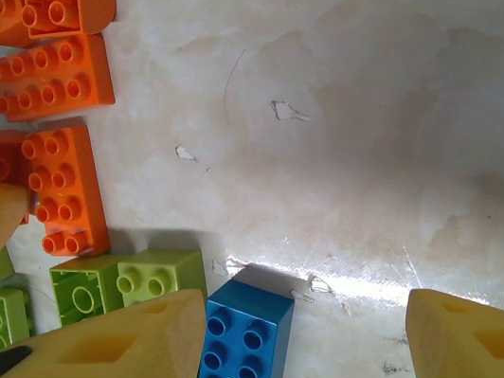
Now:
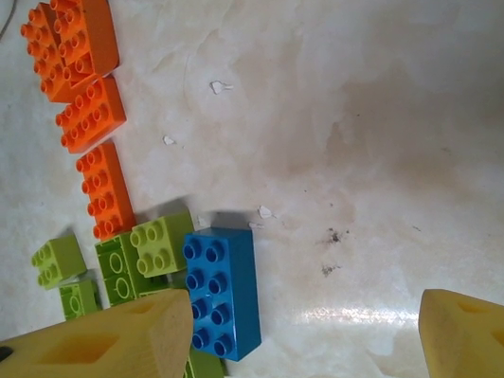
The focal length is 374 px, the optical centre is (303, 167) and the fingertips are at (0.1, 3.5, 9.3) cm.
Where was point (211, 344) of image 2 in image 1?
out of view
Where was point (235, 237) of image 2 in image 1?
[282, 317]
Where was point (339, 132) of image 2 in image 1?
[456, 228]
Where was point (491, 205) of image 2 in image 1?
out of view
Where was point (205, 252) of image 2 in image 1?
[241, 333]
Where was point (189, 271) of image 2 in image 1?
[205, 343]
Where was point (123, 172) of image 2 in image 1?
[97, 170]
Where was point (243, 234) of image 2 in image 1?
[287, 308]
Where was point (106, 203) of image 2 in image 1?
[71, 212]
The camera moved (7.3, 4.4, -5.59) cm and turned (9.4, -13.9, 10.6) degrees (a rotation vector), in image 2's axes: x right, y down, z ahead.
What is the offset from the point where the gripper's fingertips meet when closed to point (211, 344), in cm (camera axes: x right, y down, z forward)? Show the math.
Same point in image 1: out of view, so can't triangulate
Depth by eye ≈ 19.0 cm
Right of the camera = (x - centre x) · depth / focal length = (211 - 303) · 19.0 / 374 = -4.7 cm
Down from the camera = (y - centre y) · depth / focal length = (344 - 167) · 19.0 / 374 = 9.0 cm
From the fingertips = (right, down, depth) - fingertips = (-4.7, 9.0, 19.0) - (0.1, 3.5, 9.3) = (-4.8, 5.5, 9.7) cm
Would the fingertips close on that exact spot? no
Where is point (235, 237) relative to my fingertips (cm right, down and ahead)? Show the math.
Same point in image 1: (282, 317)
Lens distortion: small
Corrected for the turn = (282, 317) rotated by (-9.4, 13.9, -10.6) degrees = (413, 392)
Shift in x = 413 - 235 = 178 px
Pixels from centre = 413 - 303 = 110 px
Depth = (focal length · move right - pixels from centre · move ahead) / shift = (374 · 7.3 - 110 · (-5.59)) / 178 = (2730.2 - (-614.9)) / 178 = 3345.1 / 178 = 18.8 cm
Right of the camera = (x - centre x) · depth / focal length = (235 - 303) · 18.8 / 374 = -3.4 cm
Down from the camera = (y - centre y) · depth / focal length = (237 - 167) · 18.8 / 374 = 3.5 cm
From the fingertips = (right, down, depth) - fingertips = (-3.4, 3.5, 18.8) - (0.1, 3.5, 9.3) = (-3.5, 0.0, 9.5) cm
Would the fingertips close on that exact spot? no
